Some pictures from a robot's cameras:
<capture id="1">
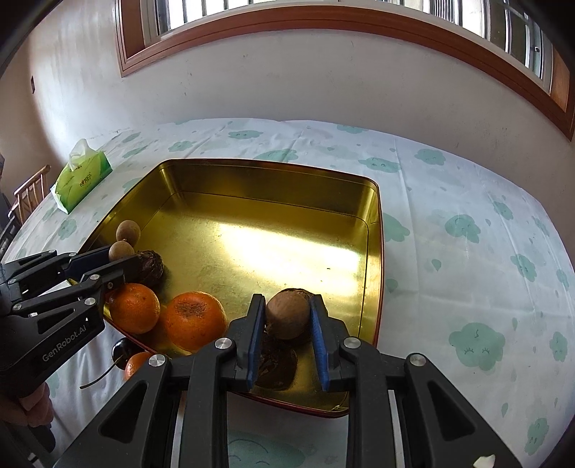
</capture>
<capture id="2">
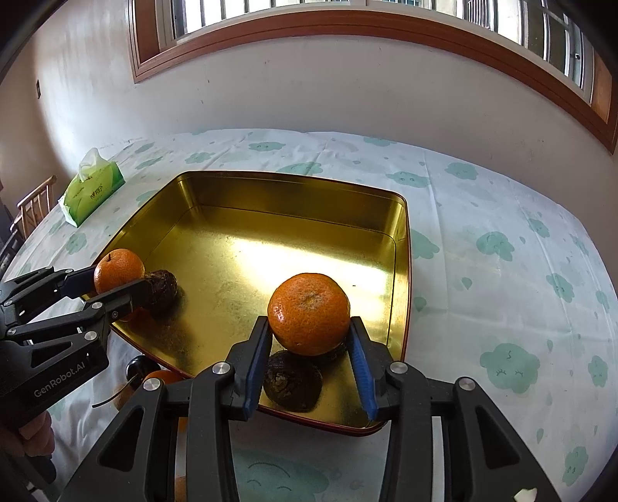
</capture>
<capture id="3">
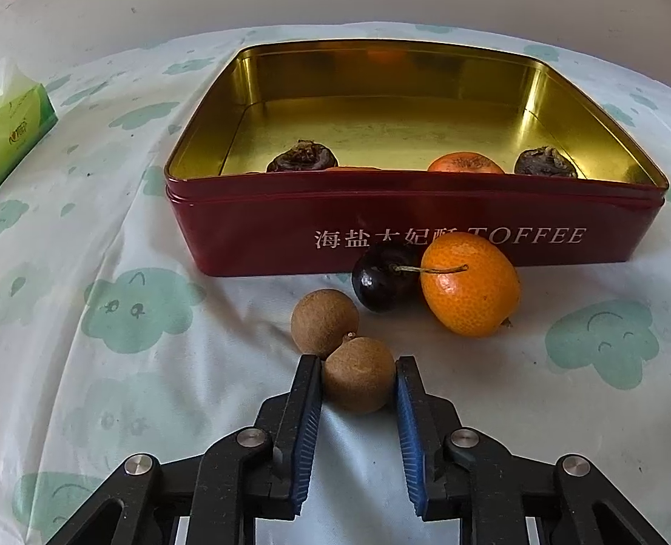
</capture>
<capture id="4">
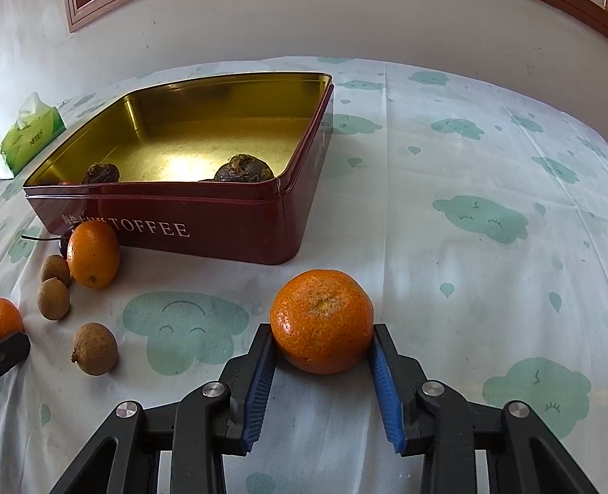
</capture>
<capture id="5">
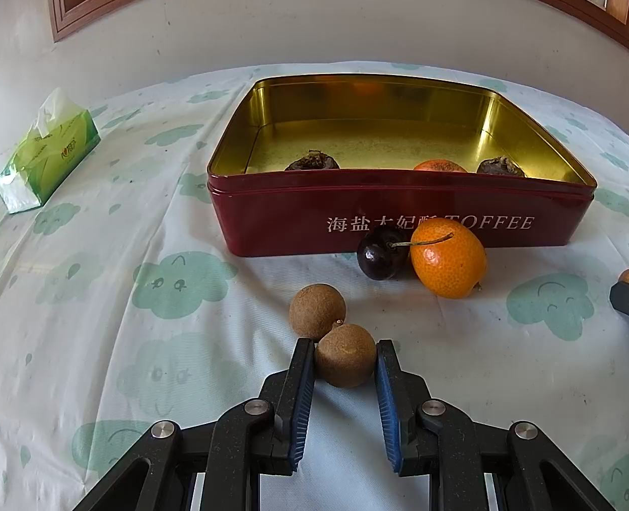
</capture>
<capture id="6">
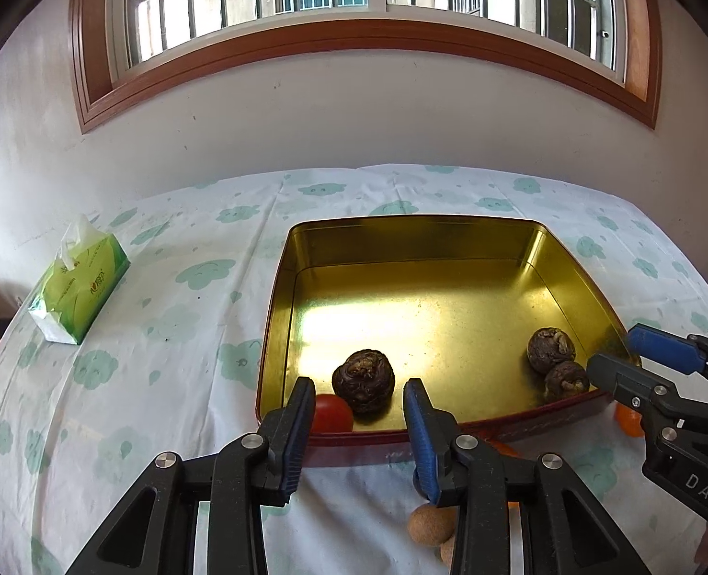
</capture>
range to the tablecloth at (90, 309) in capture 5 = 149mm
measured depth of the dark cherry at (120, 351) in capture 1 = 109mm
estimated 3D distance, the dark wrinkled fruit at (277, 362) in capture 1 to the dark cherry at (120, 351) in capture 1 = 111mm
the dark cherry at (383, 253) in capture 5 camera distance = 139mm
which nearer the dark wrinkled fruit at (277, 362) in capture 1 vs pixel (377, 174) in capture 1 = the dark wrinkled fruit at (277, 362) in capture 1
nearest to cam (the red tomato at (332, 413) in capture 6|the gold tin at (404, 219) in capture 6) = the red tomato
